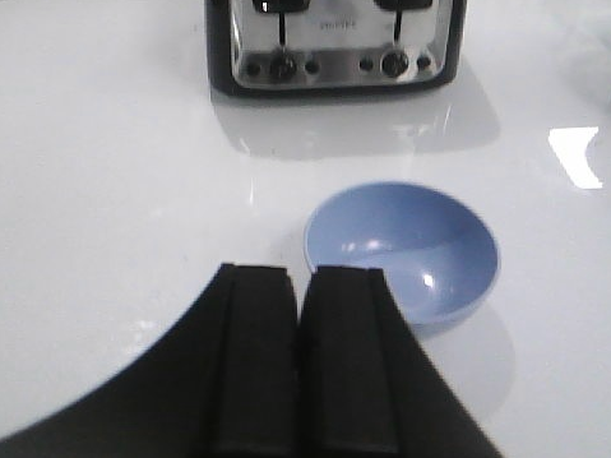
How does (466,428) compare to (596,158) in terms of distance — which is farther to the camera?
(596,158)

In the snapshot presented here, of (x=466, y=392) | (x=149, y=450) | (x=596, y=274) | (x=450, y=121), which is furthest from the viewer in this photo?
(x=450, y=121)

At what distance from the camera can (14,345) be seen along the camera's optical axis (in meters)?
0.441

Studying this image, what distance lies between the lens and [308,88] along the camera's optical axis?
0.629m

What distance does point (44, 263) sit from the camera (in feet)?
1.616

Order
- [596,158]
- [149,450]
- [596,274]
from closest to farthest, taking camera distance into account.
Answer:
1. [149,450]
2. [596,274]
3. [596,158]

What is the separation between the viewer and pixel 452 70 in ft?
2.092

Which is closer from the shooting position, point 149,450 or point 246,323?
point 149,450

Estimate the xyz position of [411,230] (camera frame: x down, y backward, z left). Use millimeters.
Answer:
(1, -489, -82)

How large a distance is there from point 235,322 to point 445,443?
0.036m

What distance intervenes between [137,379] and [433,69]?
1.959 ft

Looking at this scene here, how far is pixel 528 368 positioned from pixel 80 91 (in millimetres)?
511

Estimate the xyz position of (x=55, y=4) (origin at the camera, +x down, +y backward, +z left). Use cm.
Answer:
(-29.7, -80.8, 33.1)

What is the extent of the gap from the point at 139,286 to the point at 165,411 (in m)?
0.419

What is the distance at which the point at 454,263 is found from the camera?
468mm

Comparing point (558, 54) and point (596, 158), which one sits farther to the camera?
point (558, 54)

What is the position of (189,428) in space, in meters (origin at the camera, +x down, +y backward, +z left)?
(0.021, -0.070, 0.013)

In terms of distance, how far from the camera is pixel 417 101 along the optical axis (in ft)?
2.140

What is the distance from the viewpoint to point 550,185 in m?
0.559

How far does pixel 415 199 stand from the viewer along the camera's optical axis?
0.481m

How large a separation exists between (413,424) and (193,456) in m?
0.026

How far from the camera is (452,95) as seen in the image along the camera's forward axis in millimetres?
663

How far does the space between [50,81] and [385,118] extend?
36.6 centimetres
